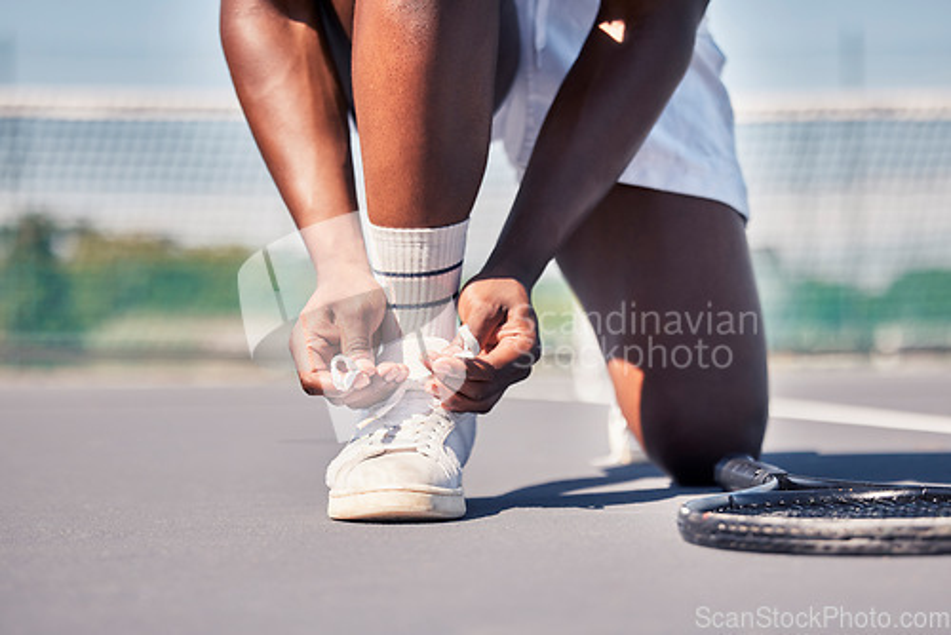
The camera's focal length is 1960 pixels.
Find the distance between the white sneaker at (404, 459) and the camera. A rough figure will do. Say it as you would aloud. -> Five feet.
Range to the white sock? A rough figure will do. Say it as you would aloud. -> Five feet.
Which of the spot at (754, 392) and the spot at (388, 415) is at the greater distance from the camera? -> The spot at (754, 392).
Could you estimate how far the spot at (480, 29) is from the camera? A rough figure will do. Say it as you would aloud. -> Five feet.
Need depth of the spot at (683, 160) from the camera. A rough figure will do. Say it as you would aloud. -> Six feet.
